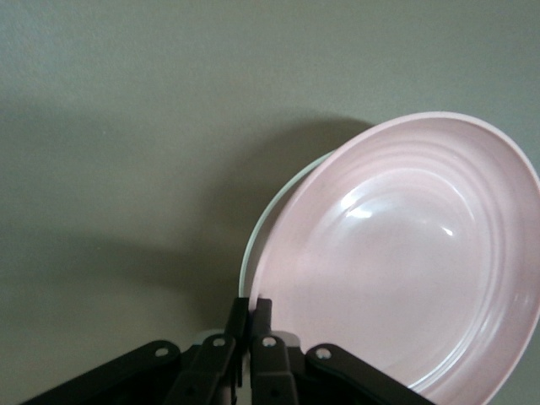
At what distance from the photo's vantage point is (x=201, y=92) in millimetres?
195

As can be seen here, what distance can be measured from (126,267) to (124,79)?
0.115 m

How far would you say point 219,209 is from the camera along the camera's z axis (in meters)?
0.212

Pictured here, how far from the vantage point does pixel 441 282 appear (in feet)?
0.661

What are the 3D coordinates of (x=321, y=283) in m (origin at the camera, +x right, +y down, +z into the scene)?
(0.028, 0.044, 0.185)

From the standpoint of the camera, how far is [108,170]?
19.6cm

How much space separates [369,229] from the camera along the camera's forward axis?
187 millimetres

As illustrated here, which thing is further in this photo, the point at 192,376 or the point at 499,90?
the point at 499,90

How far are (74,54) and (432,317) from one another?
26.2 centimetres

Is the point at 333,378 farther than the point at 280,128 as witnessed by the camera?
No

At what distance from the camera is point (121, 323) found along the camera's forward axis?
0.218 metres

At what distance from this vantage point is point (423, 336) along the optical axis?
0.204 metres

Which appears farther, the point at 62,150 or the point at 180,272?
the point at 180,272

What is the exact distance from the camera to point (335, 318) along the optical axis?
19.0cm

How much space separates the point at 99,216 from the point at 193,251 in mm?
61

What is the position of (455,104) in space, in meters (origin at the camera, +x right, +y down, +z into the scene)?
(0.124, -0.069, 0.220)

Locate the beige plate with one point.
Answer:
[253, 253]

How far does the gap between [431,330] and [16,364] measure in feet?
0.881
